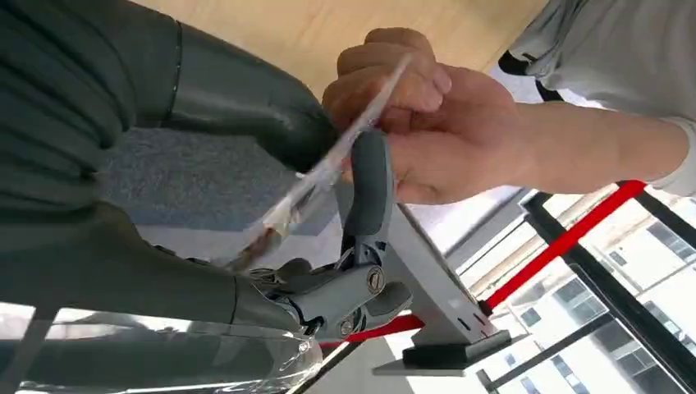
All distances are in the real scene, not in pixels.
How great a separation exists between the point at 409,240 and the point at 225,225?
2.900 feet

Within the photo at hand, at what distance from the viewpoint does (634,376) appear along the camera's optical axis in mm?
2689

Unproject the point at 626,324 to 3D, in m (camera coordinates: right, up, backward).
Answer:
(2.022, -0.906, -2.554)

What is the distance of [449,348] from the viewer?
3.327 ft

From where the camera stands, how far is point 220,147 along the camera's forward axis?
1.34 metres

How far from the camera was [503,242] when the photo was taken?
3571mm

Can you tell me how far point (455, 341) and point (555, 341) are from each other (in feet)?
8.83

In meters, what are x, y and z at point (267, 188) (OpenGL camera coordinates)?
(-0.368, 0.054, -1.626)

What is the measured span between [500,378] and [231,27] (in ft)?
12.81

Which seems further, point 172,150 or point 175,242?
point 175,242

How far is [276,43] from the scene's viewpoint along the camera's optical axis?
0.35 meters

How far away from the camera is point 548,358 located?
3095 millimetres

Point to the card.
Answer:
(328,168)

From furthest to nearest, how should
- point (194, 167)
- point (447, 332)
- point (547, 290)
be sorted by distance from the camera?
point (547, 290), point (194, 167), point (447, 332)

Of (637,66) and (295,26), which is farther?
(637,66)

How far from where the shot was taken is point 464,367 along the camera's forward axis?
0.90 metres

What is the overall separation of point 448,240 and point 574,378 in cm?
154.1

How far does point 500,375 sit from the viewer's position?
133.58 inches
